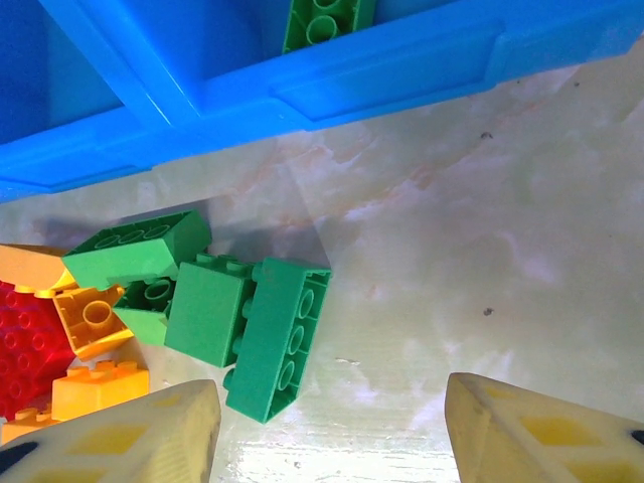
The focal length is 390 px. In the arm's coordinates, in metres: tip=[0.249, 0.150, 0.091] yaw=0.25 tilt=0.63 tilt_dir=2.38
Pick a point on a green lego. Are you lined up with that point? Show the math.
Green lego: at (263, 384)
Spot straight below the gripper: (399, 342)
Gap right in the image ≈ -0.048 m
Gap up in the image ≈ -0.013 m
Image right, in the arm's axes = (cos(yaw), sin(yaw)) = (cos(0.25), sin(0.25)) = (0.969, 0.247)
Image up, in the arm's axes = (-sin(yaw), cos(yaw)) = (-0.247, 0.969)
Move = gap right · image right + gap up · image up = -0.048 · (0.969, 0.247) + (-0.013) · (-0.247, 0.969) = (-0.043, -0.024) m
Goal = tip + move = (0.249, 0.150) + (-0.043, -0.024) = (0.206, 0.126) m
Distance to move = √((-0.043)² + (-0.024)²) = 0.049 m
Lined up (within 0.02 m)? 0.049 ≥ 0.02, so no
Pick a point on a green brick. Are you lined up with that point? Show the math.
Green brick: at (215, 286)
Spot straight below the gripper: (399, 342)
Gap right in the image ≈ -0.070 m
Gap up in the image ≈ 0.026 m
Image right, in the arm's axes = (cos(yaw), sin(yaw)) = (cos(0.25), sin(0.25)) = (0.969, 0.247)
Image up, in the arm's axes = (-sin(yaw), cos(yaw)) = (-0.247, 0.969)
Move = gap right · image right + gap up · image up = -0.070 · (0.969, 0.247) + 0.026 · (-0.247, 0.969) = (-0.074, 0.008) m
Goal = tip + move = (0.249, 0.150) + (-0.074, 0.008) = (0.175, 0.158) m
Distance to move = √((-0.074)² + 0.008²) = 0.074 m
Lined up (within 0.02 m)? 0.074 ≥ 0.02, so no
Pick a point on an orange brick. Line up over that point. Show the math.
Orange brick: at (88, 391)
Spot straight below the gripper: (399, 342)
Gap right in the image ≈ -0.143 m
Gap up in the image ≈ -0.023 m
Image right, in the arm's axes = (cos(yaw), sin(yaw)) = (cos(0.25), sin(0.25)) = (0.969, 0.247)
Image up, in the arm's axes = (-sin(yaw), cos(yaw)) = (-0.247, 0.969)
Move = gap right · image right + gap up · image up = -0.143 · (0.969, 0.247) + (-0.023) · (-0.247, 0.969) = (-0.133, -0.058) m
Goal = tip + move = (0.249, 0.150) + (-0.133, -0.058) = (0.116, 0.092) m
Distance to move = √((-0.133)² + (-0.058)²) = 0.145 m
Lined up already (within 0.02 m)? 0.145 ≥ 0.02, so no
